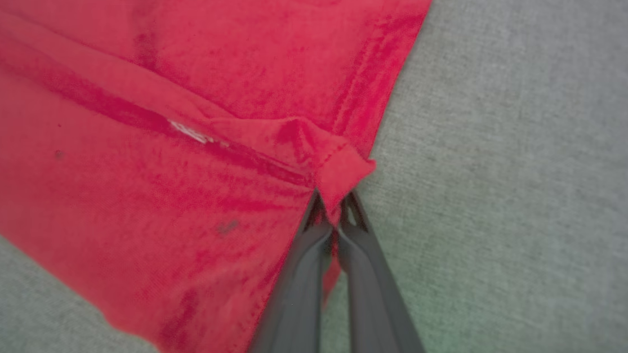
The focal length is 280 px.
delta depth the spot at pixel [147, 226] vs the spot at pixel [289, 275]? Reply in plain English.
=> Looks like 0.040m.
I'd like to know the distance between the spot at pixel [505, 156] and the spot at pixel [622, 43]. Reply in plain English.
=> Best guess: 0.090m.
I'd like the distance from the camera to the spot at pixel [507, 198]. Reply in plain English.
=> 0.101m or so.
What is the true 3D distance from the spot at pixel [289, 275] to the spot at pixel [273, 160]? Reply in plain English.
=> approx 0.049m
Depth of the spot at pixel [505, 156] from the viewer? Reply in plain English.
=> I'd say 0.104m.
